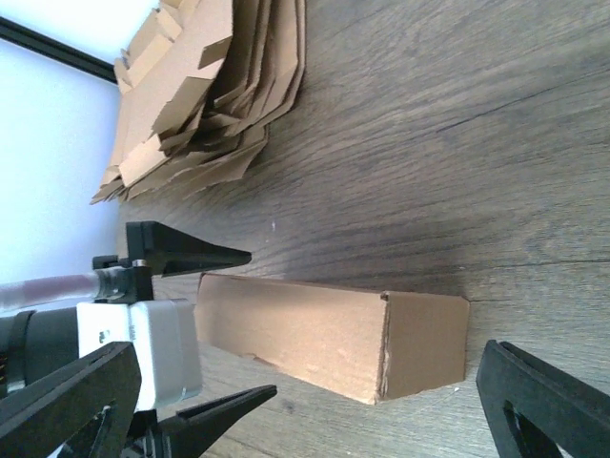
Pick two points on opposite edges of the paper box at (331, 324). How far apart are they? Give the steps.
Actual size ~ 5.1 cm
Edges: (325, 387), (335, 288)
Size in the image = sqrt((335 - 325)**2 + (387 - 288)**2) = 100 px
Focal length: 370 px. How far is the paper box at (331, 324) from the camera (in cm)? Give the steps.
Depth = focal length * actual size / size in the image = 370 * 5.1 / 100 = 18.9 cm
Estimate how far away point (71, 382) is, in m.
0.070
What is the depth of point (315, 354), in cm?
20.2
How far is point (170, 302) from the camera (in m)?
0.155
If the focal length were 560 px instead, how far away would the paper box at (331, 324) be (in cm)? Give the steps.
Depth = focal length * actual size / size in the image = 560 * 5.1 / 100 = 28.6 cm
